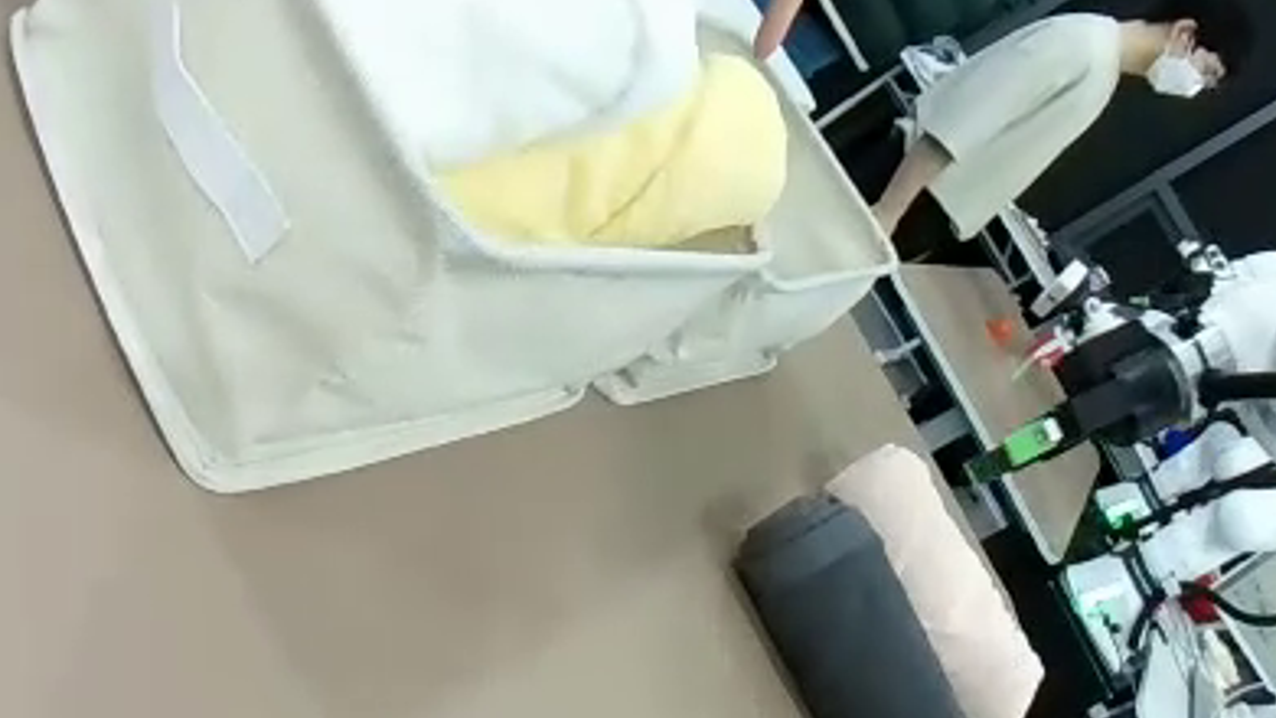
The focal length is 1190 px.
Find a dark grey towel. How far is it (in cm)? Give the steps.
Position in the image: (824, 592)
Edges: (803, 703), (924, 639)
Size in pixels = sqrt((924 - 803)^2 + (703 - 639)^2) = 137 px
Real size ≈ 7.7 cm
Distance from the camera = focal length * real size / size in pixels = 1190 * 7.7 / 137 = 66.9 cm
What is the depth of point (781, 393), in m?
0.882
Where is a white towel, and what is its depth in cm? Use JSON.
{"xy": [507, 37], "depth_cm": 39.4}
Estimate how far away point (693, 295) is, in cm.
51.5
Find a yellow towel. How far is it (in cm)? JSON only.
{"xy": [686, 171], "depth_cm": 50.5}
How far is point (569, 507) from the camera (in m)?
0.563
